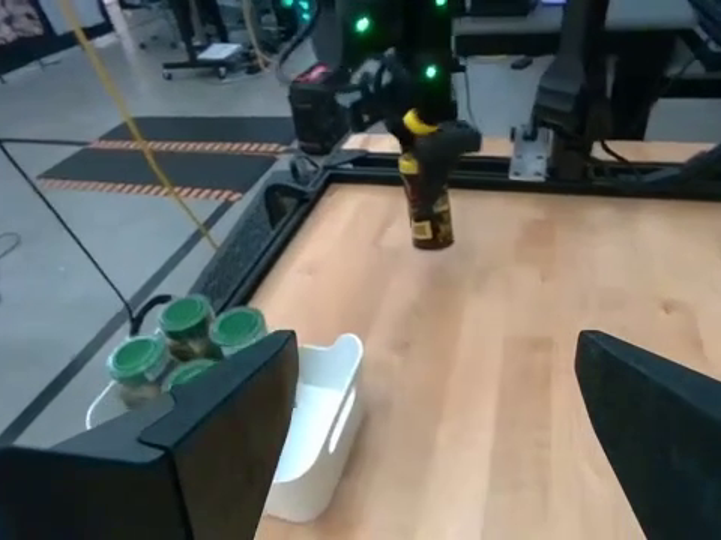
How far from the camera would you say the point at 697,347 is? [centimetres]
about 44.7 cm
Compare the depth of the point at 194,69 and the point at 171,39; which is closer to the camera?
the point at 194,69
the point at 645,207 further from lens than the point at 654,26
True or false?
false
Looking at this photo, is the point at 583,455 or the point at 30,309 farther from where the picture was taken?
the point at 30,309
